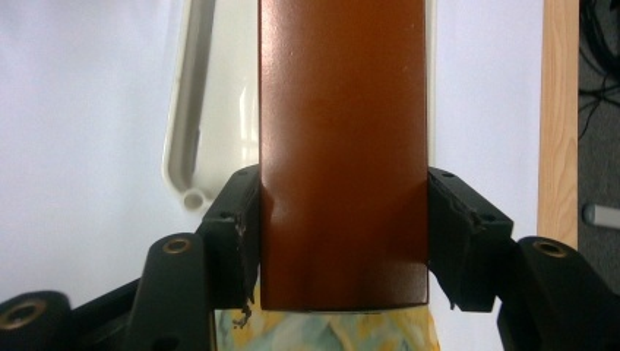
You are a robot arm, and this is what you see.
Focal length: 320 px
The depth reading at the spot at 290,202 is 0.08 m.
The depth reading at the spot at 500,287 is 0.07 m.
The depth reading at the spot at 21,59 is 0.23 m.
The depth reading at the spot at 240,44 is 0.27 m.
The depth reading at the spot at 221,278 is 0.07 m.
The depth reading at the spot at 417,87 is 0.08 m.
